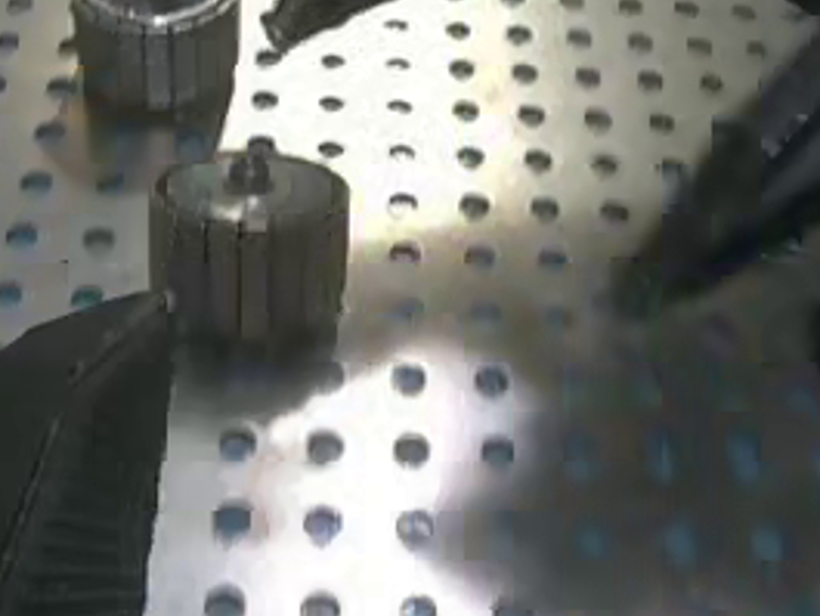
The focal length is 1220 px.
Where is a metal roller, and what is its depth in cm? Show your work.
Position in the image: (252, 227)
Edges: (153, 247), (348, 247)
Apparent size = 348 - 153 = 195 px
Actual size ≈ 3.4 cm
Depth = focal length × actual size / apparent size = 1220 × 3.4 / 195 = 21.3 cm
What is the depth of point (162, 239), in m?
0.210
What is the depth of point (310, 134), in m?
0.263
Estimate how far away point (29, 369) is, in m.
0.083
